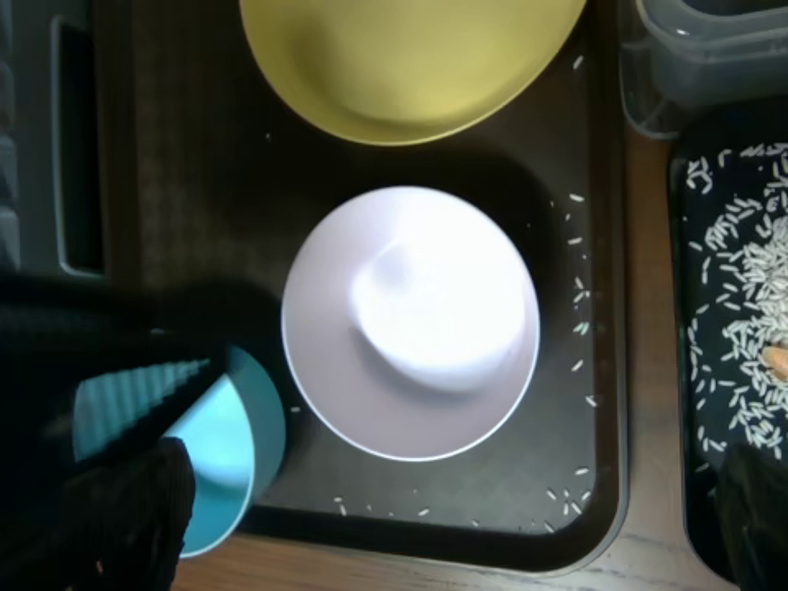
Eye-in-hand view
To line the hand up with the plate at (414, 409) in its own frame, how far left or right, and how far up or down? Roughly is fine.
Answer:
18 millimeters to the left / 94 millimeters down
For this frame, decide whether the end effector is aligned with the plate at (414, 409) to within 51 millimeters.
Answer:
Nope
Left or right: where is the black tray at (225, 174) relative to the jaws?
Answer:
Left
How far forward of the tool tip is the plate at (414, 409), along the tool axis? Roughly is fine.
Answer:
149 millimeters
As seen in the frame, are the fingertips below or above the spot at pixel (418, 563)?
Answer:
Above
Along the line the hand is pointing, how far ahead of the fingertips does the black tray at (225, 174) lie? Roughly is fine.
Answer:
237 millimeters
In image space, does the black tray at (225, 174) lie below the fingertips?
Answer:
Nope
